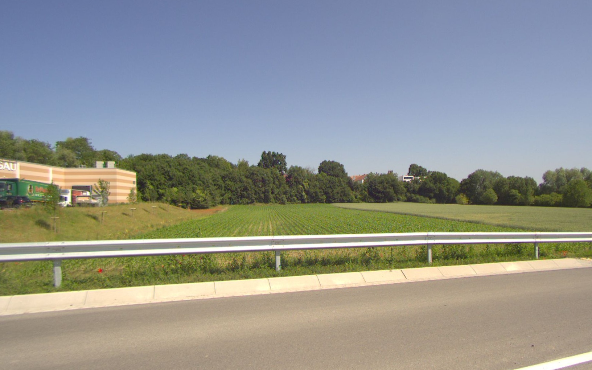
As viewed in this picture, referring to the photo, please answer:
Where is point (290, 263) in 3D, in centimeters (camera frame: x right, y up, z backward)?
(-13, -166, -783)

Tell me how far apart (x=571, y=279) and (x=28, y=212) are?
4132 cm

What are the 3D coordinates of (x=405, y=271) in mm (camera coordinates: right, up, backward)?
(2388, -1803, -7709)

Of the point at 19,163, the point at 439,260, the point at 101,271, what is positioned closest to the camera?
the point at 439,260

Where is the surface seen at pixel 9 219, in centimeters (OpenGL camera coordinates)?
(-2440, -286, -3036)

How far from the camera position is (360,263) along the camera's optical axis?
26.8 ft

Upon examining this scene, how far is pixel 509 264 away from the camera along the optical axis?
8845mm

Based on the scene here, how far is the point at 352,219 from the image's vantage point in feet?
184

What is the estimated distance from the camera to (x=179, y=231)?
39.8m

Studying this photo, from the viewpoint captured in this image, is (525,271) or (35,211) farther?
(35,211)

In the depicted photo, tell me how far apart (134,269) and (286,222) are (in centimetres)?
3276

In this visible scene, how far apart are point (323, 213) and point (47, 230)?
51205mm

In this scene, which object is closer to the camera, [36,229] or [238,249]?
[238,249]

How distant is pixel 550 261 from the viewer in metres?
9.50

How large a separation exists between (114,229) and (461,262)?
4157cm

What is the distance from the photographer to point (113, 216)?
47865 mm

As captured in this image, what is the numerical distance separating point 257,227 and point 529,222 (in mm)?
36459

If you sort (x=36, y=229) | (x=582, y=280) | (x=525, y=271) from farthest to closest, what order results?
1. (x=36, y=229)
2. (x=525, y=271)
3. (x=582, y=280)

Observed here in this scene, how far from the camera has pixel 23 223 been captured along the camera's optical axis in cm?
3130

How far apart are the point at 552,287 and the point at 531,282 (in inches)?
17.4

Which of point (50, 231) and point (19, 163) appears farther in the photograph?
point (19, 163)

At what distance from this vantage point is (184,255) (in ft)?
24.2

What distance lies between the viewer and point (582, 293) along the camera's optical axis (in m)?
5.97
